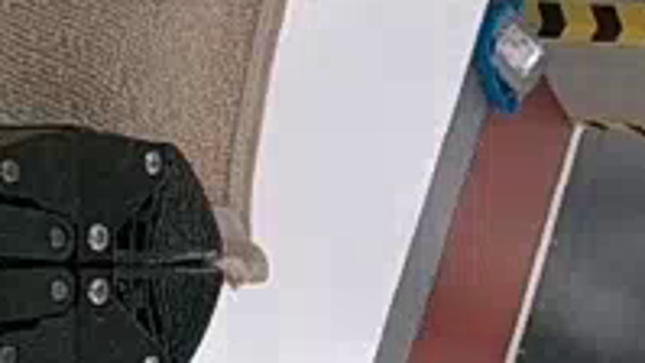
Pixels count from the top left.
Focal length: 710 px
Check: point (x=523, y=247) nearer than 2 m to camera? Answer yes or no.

no

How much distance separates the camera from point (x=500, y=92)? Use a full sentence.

The camera sees point (x=500, y=92) at a depth of 2.17 m.

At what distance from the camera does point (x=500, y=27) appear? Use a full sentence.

The distance between the lens and point (x=500, y=27) is 2.11 m.

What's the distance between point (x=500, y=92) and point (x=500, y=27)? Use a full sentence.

The actual distance between point (x=500, y=92) and point (x=500, y=27) is close to 0.19 m.

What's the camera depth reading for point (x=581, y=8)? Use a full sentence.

From where the picture was taken, point (x=581, y=8) is about 2.20 m away.

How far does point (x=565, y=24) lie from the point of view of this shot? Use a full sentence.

The depth of point (x=565, y=24) is 2.24 m.

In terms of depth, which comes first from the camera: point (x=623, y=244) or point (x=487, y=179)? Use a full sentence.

Of the two, point (x=623, y=244) and point (x=487, y=179), the one nearest the camera is point (x=487, y=179).

